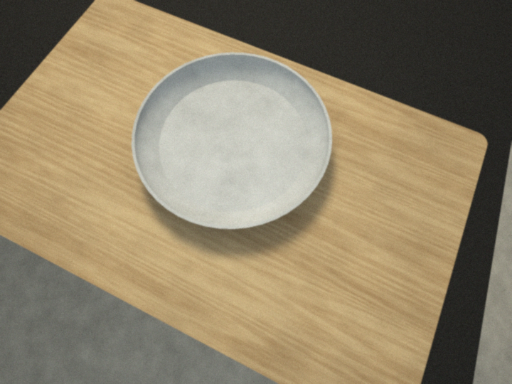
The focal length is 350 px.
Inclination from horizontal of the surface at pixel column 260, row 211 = 34°
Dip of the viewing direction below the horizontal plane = 69°
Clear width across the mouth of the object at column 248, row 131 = 17.8 cm
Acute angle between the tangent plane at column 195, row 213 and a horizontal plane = 41°
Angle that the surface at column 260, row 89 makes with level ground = 1°
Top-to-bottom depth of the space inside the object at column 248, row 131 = 1.8 cm
